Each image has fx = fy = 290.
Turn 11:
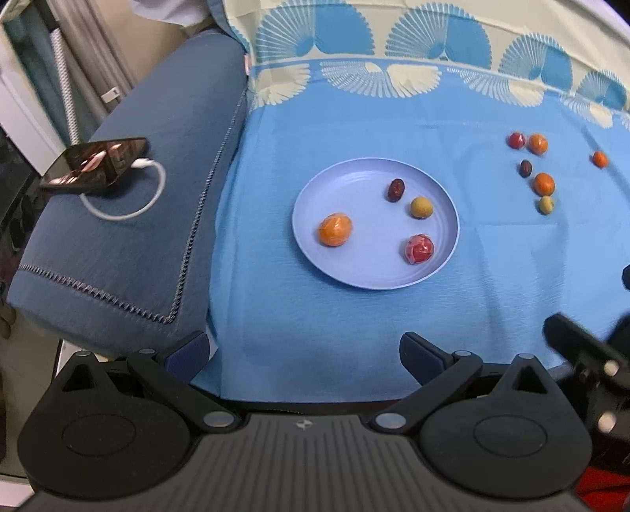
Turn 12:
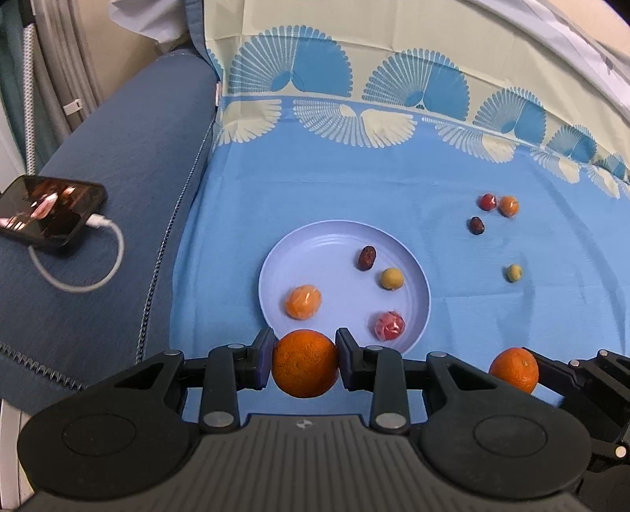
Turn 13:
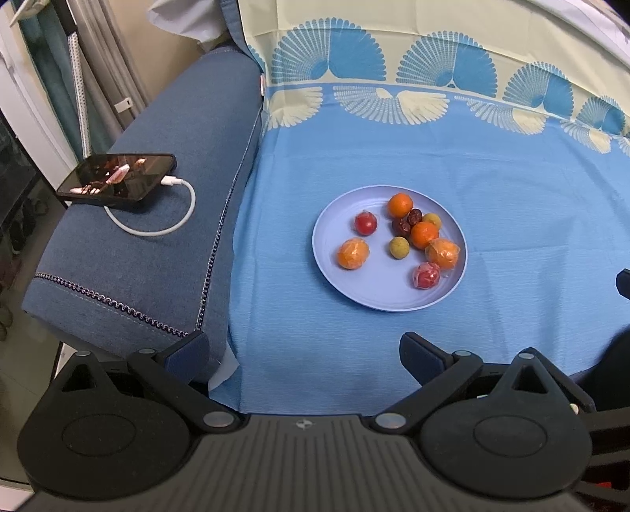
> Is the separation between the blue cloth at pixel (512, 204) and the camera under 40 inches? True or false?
true
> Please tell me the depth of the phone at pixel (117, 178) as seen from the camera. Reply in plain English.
The camera is 10.1 inches from the phone at pixel (117, 178).
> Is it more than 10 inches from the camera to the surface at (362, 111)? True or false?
true
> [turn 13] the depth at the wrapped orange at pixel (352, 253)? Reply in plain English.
The camera is 13.3 inches from the wrapped orange at pixel (352, 253).
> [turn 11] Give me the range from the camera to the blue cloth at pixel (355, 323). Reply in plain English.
Looks like 11.5 inches.
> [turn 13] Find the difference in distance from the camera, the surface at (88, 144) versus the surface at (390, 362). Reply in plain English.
It's 8.5 inches deeper.
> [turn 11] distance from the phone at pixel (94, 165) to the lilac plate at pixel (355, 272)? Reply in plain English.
They're about 12.2 inches apart.
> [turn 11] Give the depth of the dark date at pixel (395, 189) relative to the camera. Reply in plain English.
Roughly 13.7 inches from the viewpoint.
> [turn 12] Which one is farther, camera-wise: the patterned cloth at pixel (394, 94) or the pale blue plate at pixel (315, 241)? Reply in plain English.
It would be the patterned cloth.
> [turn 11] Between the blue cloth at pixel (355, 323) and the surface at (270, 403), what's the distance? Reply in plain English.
4.7 inches or so.
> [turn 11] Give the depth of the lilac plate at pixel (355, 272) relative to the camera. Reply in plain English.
12.5 inches or so.
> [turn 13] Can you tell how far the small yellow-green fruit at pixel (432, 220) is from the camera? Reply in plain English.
It's 14.2 inches away.
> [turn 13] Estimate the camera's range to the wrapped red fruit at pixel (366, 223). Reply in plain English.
14.5 inches from the camera.
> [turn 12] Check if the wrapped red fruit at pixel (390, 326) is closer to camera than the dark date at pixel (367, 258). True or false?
true
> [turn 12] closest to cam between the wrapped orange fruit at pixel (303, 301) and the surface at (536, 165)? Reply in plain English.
The wrapped orange fruit at pixel (303, 301) is nearer.
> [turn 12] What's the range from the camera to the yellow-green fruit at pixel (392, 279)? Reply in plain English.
Estimated at 13.2 inches.
